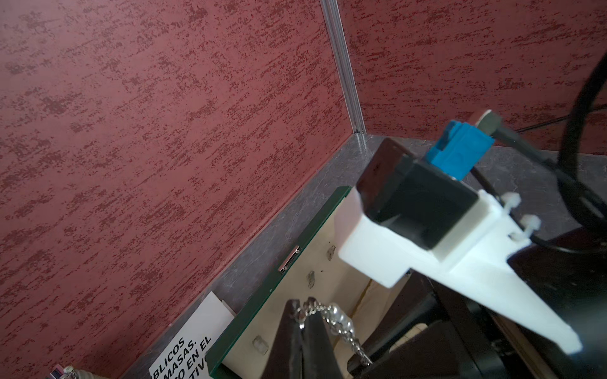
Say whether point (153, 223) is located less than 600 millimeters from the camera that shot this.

yep

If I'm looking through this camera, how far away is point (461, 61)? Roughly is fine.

494 millimeters

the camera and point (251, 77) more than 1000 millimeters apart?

nope

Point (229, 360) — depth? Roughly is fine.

205 millimeters

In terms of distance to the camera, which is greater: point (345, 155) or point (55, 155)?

point (345, 155)

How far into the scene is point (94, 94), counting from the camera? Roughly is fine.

351 millimeters

